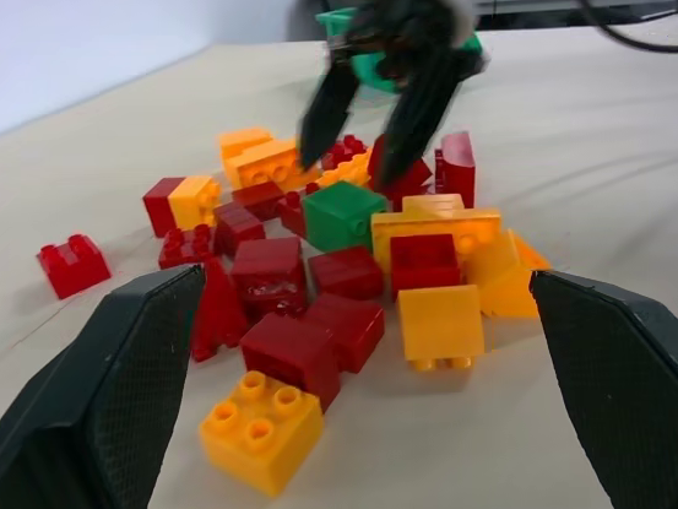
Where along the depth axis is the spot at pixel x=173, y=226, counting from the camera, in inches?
~11.9 inches
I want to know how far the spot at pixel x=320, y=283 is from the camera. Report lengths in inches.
~8.9 inches
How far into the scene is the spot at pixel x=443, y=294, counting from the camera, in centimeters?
~18.8 centimeters
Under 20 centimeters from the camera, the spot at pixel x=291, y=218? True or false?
false
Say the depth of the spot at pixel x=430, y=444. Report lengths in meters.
~0.170 meters
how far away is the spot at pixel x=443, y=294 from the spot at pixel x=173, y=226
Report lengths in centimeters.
~18.6 centimeters
